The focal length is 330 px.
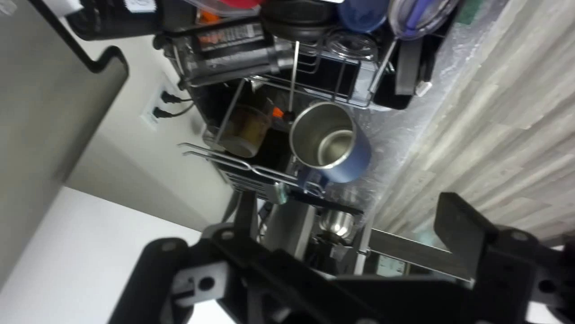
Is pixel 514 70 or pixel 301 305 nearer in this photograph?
pixel 301 305

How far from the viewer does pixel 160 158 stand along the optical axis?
820 mm

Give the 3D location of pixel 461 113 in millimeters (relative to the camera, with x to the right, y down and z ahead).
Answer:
(1076, -309, 2041)

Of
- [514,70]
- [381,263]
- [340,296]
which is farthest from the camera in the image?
[381,263]

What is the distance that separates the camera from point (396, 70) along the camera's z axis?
1.306ft

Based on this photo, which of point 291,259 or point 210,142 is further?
point 210,142

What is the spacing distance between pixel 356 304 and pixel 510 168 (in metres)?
2.82

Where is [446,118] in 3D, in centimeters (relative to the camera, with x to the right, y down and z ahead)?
(102.7, -29.0, 213.0)

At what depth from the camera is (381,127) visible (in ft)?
2.98

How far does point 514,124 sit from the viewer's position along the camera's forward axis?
1980 mm

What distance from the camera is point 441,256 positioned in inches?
185.63

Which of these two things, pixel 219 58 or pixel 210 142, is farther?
pixel 210 142

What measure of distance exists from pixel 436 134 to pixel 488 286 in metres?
2.45

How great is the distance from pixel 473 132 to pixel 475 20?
1.88m

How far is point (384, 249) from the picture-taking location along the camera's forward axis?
492.6 centimetres

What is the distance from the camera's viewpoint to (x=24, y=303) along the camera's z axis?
48.7cm

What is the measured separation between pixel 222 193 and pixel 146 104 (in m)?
0.67

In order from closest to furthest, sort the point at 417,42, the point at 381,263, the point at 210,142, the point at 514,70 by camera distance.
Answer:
the point at 417,42
the point at 210,142
the point at 514,70
the point at 381,263

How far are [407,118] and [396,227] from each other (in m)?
4.06

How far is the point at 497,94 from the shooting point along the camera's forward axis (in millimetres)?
1808

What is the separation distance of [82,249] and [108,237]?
0.175ft

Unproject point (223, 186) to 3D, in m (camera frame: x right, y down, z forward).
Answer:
(-0.256, 0.092, 1.318)

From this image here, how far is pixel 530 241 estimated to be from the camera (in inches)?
4.47
